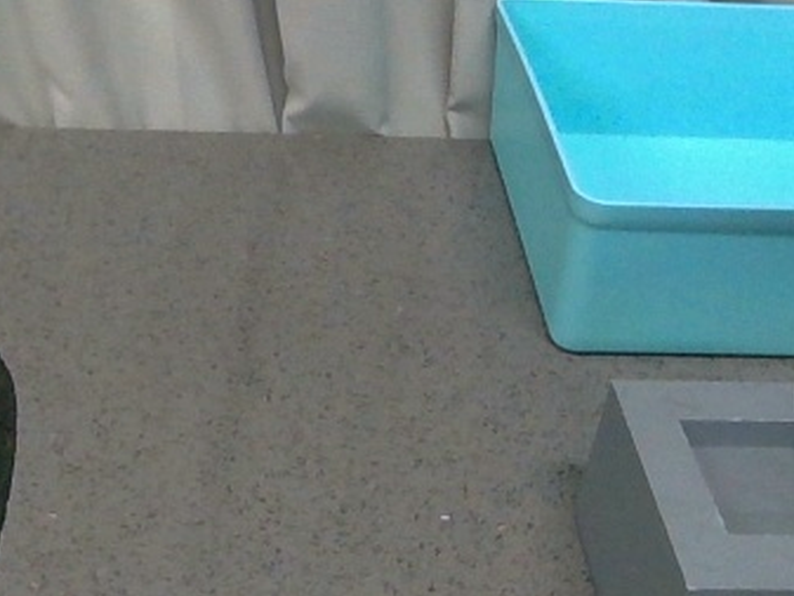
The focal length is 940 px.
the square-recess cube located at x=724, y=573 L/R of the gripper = Right.
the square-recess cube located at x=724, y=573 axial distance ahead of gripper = 117 millimeters.
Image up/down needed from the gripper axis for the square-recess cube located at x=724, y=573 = Down.
